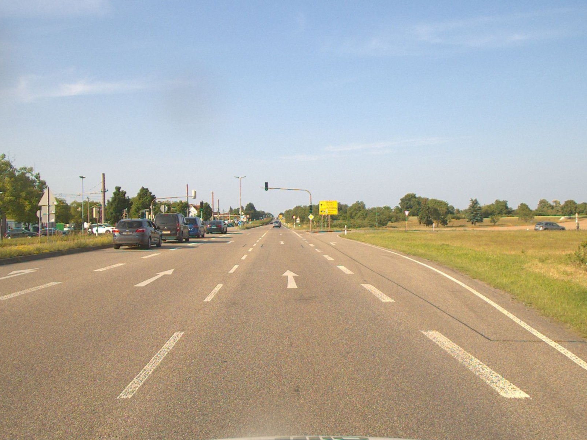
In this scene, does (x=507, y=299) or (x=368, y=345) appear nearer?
(x=368, y=345)

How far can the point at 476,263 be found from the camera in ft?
65.7

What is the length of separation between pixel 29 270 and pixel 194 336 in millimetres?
11121

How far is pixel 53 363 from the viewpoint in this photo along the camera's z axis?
241 inches

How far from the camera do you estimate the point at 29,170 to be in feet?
206

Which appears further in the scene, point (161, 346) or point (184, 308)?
point (184, 308)

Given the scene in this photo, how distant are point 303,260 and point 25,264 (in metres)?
9.65

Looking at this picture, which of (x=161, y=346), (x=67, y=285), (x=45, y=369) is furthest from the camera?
(x=67, y=285)

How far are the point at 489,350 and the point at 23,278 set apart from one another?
1172 centimetres

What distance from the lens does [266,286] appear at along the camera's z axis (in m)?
13.5

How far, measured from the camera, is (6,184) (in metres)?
63.4

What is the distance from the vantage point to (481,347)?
716 centimetres

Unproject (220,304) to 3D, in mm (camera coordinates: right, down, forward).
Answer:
(-1288, 1427, 10434)

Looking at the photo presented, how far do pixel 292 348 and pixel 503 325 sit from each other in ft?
11.6

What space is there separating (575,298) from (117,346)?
8436 millimetres

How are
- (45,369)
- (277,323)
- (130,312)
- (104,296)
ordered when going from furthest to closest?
1. (104,296)
2. (130,312)
3. (277,323)
4. (45,369)

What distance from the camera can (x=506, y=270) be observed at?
17.2 metres

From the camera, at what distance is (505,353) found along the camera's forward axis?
22.5ft

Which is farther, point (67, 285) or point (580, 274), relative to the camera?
point (580, 274)

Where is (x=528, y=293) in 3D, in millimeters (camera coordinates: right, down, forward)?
(4896, 1468, 12395)

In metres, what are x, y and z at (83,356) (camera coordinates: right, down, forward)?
(-2.32, 1.43, 6.53)

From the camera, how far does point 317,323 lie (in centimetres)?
856

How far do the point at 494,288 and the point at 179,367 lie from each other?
31.5 ft
